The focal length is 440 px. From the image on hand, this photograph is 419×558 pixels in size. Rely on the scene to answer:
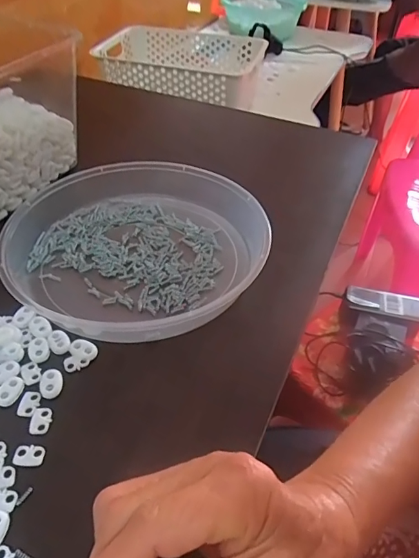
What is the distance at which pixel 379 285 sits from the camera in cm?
160.7

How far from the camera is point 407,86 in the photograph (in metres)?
1.661

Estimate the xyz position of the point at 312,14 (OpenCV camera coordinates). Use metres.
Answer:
(0.350, -0.901, 1.509)

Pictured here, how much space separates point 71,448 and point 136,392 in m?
0.057

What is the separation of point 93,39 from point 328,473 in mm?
1218

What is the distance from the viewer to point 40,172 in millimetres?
491

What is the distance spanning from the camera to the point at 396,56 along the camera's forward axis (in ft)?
5.416

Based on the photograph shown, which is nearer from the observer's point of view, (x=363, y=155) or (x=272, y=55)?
(x=363, y=155)

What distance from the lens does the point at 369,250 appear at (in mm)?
1589

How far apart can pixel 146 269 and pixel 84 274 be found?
56mm

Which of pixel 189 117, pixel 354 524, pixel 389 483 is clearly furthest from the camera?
pixel 189 117

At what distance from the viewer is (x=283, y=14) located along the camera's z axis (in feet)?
4.421

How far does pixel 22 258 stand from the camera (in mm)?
415

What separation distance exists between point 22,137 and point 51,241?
0.112 meters

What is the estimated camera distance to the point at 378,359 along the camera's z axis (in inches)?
25.79

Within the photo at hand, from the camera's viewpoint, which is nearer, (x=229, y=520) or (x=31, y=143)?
(x=229, y=520)

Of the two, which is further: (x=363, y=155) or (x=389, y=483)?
(x=363, y=155)

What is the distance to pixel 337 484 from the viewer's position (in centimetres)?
23.0

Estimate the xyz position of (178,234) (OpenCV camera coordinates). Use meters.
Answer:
(-0.032, -0.045, 0.450)

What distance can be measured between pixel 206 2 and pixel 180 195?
58.63 inches

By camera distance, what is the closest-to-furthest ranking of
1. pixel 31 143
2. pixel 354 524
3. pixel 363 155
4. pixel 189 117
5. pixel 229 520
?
pixel 229 520
pixel 354 524
pixel 31 143
pixel 363 155
pixel 189 117

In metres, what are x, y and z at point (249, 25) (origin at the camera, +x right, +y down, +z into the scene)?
(0.119, -0.761, 1.331)

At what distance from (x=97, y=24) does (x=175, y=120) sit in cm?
65.4
